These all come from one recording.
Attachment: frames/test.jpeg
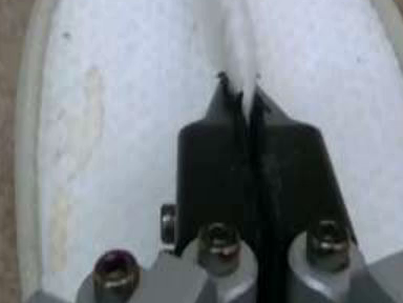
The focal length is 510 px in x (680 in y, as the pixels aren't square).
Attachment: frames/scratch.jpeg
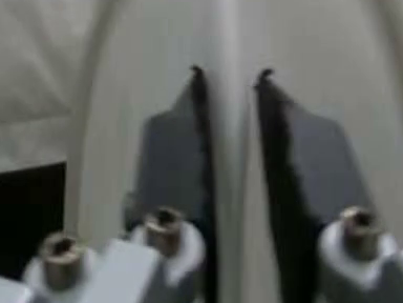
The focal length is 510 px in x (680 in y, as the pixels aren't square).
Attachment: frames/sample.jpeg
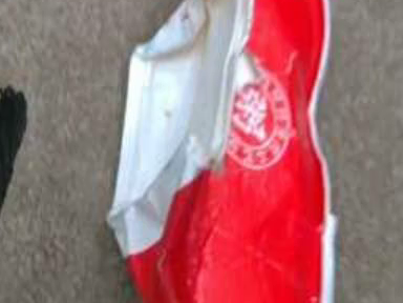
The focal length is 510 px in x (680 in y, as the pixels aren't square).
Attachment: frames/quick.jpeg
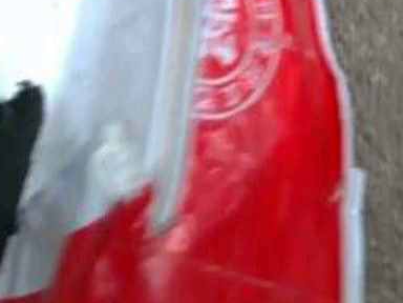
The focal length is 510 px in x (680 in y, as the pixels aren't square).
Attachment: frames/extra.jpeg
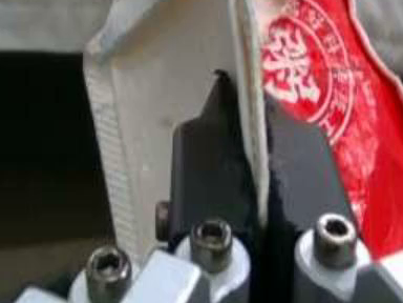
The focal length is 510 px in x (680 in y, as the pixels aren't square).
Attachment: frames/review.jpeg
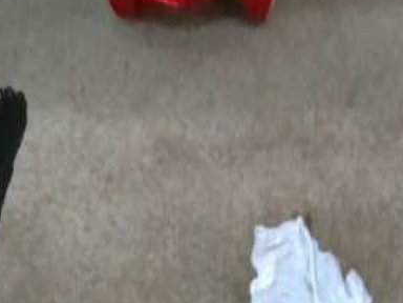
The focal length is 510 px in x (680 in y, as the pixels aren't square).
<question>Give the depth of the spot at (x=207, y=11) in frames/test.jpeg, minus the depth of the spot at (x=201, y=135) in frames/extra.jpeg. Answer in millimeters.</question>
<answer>31 millimetres</answer>
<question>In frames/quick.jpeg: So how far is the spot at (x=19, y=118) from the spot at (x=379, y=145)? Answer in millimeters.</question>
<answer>~110 millimetres</answer>
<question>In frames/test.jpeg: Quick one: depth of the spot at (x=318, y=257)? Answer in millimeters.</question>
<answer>~88 millimetres</answer>
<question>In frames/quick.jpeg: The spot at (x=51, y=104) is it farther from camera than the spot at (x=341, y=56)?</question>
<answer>Nope</answer>
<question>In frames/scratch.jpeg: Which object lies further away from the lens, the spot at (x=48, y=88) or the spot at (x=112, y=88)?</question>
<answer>The spot at (x=48, y=88)</answer>
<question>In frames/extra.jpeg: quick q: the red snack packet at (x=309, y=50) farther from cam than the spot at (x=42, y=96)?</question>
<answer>Nope</answer>
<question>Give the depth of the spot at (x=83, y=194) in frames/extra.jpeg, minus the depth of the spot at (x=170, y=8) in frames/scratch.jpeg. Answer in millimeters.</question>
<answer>889 millimetres</answer>
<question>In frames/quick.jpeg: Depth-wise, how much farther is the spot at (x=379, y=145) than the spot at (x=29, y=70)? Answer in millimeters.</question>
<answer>~29 millimetres</answer>
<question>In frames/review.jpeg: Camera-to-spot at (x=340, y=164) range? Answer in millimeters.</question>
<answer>~344 millimetres</answer>
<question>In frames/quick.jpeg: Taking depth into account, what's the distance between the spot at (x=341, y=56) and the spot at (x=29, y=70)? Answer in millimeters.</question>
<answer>~97 millimetres</answer>
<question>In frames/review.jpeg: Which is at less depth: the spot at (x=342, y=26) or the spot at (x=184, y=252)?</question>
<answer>The spot at (x=184, y=252)</answer>
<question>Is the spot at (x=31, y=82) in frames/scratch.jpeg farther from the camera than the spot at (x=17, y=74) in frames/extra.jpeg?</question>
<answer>Nope</answer>
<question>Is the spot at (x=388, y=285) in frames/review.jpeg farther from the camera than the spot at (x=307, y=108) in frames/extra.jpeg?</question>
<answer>Yep</answer>
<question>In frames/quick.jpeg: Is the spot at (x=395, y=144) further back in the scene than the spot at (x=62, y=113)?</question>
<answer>Yep</answer>
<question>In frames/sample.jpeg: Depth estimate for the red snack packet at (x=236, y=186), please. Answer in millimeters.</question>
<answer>~211 millimetres</answer>
